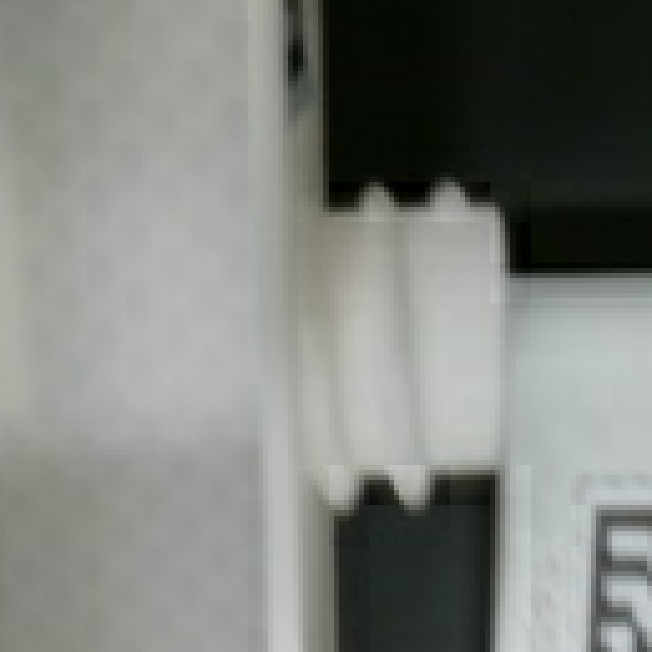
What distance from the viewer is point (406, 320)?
0.328 feet

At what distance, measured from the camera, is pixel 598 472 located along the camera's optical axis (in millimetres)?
135

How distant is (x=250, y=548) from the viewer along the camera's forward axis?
5.75 inches

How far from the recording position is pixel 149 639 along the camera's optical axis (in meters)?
0.150

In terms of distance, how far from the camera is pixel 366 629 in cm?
14.8

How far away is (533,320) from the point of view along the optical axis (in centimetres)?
13.1

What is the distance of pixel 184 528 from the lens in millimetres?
146

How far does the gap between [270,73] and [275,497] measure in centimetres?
2.8

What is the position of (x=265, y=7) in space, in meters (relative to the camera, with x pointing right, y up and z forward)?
(-0.006, 0.019, 0.087)

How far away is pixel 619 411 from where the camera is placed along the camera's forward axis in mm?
132

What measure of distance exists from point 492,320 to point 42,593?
92mm

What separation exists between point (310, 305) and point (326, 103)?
0.035 metres

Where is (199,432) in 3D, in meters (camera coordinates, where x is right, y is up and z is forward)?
(-0.022, -0.010, 0.142)

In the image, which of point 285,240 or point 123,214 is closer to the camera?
point 285,240

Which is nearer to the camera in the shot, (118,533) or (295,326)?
(295,326)

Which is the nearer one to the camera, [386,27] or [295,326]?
[295,326]

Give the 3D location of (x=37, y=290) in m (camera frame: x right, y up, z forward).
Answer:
(-0.048, 0.003, 0.140)

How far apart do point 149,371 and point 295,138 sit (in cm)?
5.1

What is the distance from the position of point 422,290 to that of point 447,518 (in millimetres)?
48

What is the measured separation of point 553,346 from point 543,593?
29mm

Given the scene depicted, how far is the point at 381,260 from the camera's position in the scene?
4.01 inches
